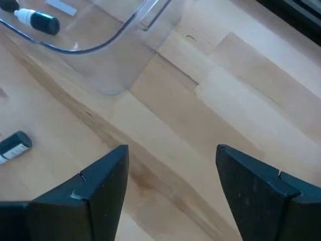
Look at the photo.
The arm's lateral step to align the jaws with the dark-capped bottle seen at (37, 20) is 14 cm left.
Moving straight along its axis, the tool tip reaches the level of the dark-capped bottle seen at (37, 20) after 16 cm.
